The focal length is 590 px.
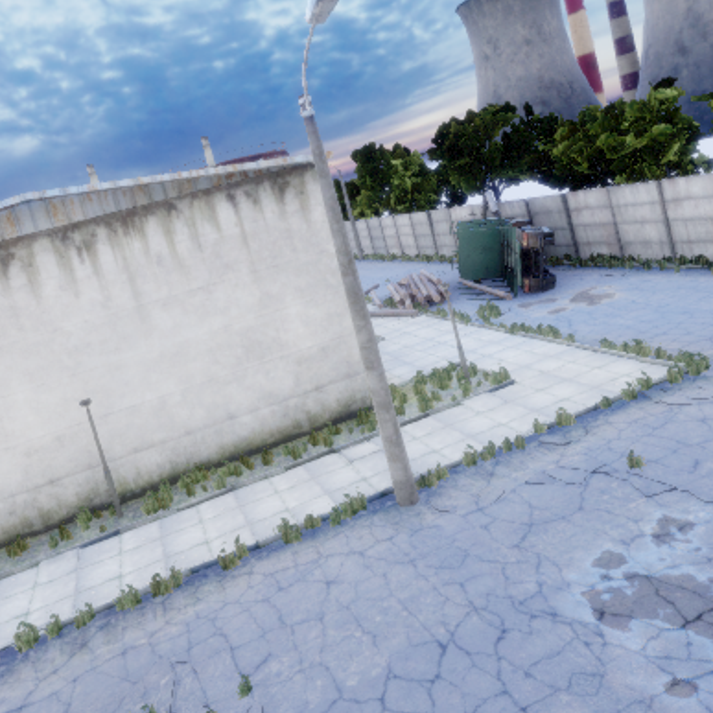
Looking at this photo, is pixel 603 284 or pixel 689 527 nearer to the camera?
pixel 689 527

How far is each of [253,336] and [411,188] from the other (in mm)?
37306

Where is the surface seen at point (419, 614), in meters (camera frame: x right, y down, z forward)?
(0.89, 4.06, 10.56)

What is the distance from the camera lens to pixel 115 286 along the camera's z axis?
1559 cm

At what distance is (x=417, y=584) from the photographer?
11.2 metres

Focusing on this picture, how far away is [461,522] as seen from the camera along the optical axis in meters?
12.8

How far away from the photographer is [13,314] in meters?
14.7

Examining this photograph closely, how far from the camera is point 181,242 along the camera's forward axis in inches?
633

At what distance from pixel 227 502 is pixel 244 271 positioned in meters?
6.33

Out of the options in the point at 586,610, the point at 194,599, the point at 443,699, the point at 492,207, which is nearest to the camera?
the point at 443,699

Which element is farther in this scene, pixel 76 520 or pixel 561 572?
pixel 76 520

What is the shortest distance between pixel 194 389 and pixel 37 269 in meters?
5.52

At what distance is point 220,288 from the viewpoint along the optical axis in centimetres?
1675

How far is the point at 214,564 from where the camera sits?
1298 cm

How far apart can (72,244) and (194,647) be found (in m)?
10.3

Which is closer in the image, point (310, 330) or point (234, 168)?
point (234, 168)

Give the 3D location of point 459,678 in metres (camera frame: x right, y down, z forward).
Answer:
(1.30, 4.34, 9.26)

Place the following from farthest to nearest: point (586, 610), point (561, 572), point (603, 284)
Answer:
point (603, 284), point (561, 572), point (586, 610)

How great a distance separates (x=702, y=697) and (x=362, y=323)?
7.38 meters

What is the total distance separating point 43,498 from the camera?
1587cm

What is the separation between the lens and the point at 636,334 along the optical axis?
20.7 metres

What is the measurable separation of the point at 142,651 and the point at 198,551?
2850mm

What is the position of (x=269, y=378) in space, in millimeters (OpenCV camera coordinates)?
(-2700, 590, 17814)
